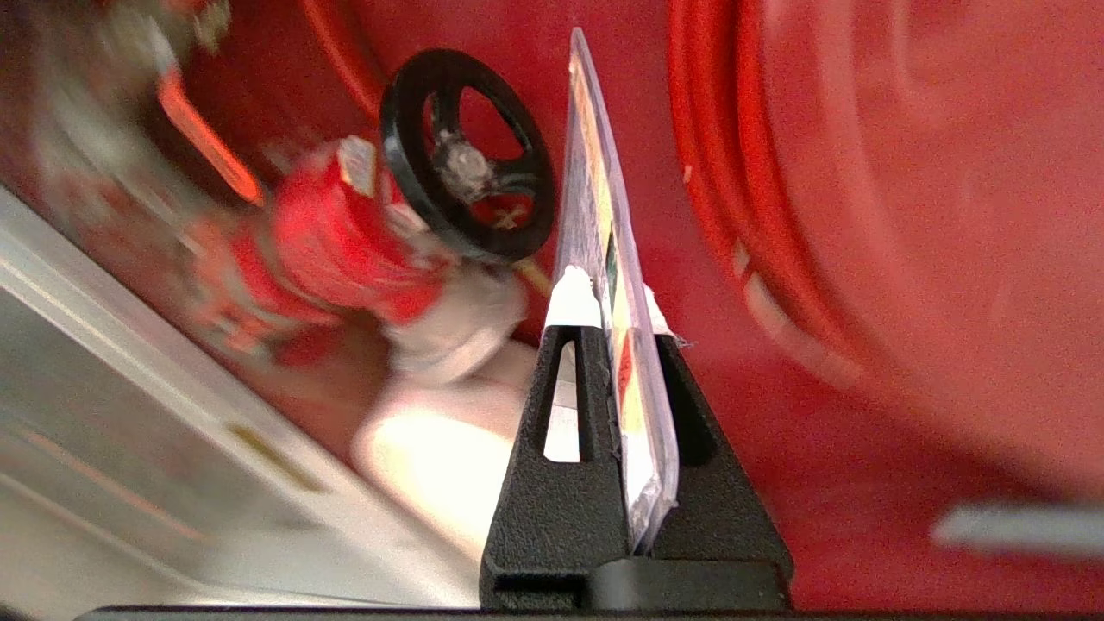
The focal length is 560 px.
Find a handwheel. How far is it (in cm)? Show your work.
Position in the image: (450, 178)
Opposite edges: (405, 63), (532, 253)
Size in the image = sqrt((532 - 405)^2 + (253 - 63)^2) = 229 px
Actual size: about 10.6 cm
Distance from the camera = focal length * actual size / size in the image = 560 * 10.6 / 229 = 25.9 cm
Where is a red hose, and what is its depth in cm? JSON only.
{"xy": [714, 70], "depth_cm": 23.2}
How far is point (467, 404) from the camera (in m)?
0.417
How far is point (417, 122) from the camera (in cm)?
25.1
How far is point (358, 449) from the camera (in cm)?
46.9
